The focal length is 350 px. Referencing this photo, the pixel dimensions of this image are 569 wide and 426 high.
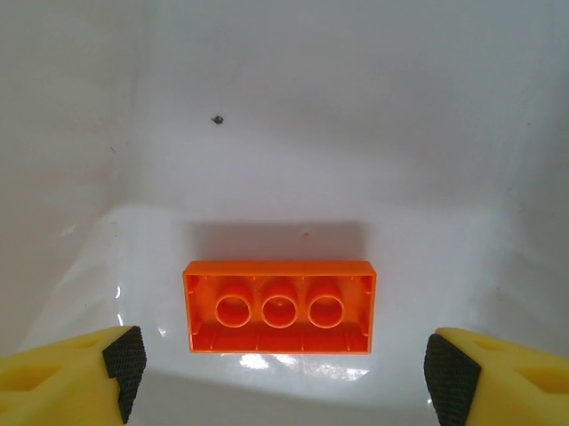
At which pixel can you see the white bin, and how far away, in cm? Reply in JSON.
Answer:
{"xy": [356, 134], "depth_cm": 11.4}

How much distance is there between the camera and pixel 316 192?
11.9cm

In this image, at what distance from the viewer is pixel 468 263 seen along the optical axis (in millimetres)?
123

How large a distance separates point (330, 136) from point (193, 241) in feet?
0.20

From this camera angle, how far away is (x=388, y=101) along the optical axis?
111 millimetres

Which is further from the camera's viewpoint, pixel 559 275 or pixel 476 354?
pixel 559 275

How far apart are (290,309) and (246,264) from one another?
0.02m

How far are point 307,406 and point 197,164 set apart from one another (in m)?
0.11

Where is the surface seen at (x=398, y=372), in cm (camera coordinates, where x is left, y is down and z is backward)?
(-4.7, 6.2, -13.6)

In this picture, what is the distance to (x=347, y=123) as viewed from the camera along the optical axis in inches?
4.44

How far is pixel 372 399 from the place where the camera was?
140 millimetres

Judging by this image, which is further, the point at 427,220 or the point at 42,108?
the point at 427,220

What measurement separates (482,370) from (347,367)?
7.5cm

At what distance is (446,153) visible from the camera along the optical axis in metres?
0.11

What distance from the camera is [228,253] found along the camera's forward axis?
12.6 centimetres

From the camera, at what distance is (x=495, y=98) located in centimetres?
10.9

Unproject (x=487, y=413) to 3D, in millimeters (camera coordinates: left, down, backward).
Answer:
(-40, 39, -68)

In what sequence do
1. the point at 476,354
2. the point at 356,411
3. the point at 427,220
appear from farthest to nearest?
the point at 356,411
the point at 427,220
the point at 476,354
